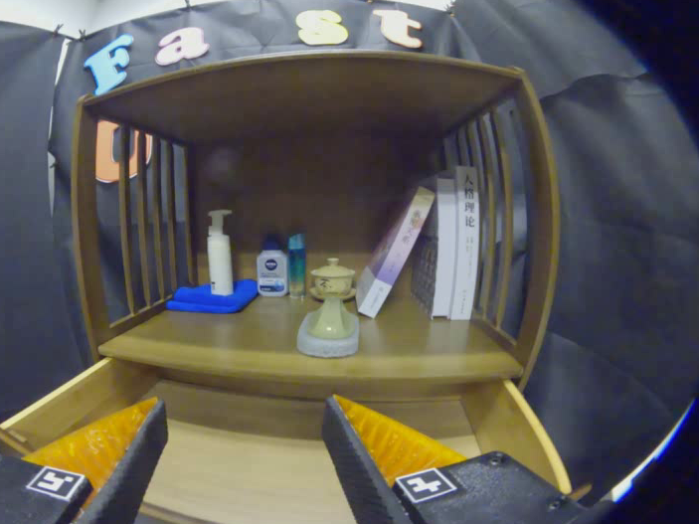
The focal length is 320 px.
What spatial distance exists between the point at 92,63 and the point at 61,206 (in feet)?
2.508

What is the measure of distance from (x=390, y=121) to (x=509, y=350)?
44.5 centimetres

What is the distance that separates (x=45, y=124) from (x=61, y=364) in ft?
3.555

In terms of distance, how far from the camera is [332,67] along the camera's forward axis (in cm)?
29.8

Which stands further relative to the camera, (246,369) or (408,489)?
(246,369)

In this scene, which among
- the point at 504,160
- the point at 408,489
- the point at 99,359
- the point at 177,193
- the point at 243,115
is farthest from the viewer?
the point at 177,193

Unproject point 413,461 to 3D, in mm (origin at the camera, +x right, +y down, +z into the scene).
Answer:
(29, 76, 89)

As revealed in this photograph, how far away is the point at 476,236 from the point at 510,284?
2.100 feet

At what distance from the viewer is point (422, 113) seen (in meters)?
0.460

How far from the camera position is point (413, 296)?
62.1 centimetres

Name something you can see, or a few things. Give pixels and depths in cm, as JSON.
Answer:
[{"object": "small blue-labelled bottle", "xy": [271, 271], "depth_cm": 60.5}, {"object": "blue cloth", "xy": [211, 298], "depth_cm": 50.2}, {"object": "lidded ceramic cup", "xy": [332, 278], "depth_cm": 56.8}, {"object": "white pump bottle", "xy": [220, 254], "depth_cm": 55.3}, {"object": "wooden drawer", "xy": [244, 482], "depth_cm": 24.6}]

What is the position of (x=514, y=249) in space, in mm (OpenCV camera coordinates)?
(575, -56, 981)

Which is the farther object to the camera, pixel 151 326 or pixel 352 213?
pixel 352 213

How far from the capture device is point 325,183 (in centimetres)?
61.9

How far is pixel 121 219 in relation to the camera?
0.389m

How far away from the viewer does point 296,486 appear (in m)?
0.254

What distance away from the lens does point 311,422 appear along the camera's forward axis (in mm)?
374

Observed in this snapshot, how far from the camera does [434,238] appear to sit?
505mm
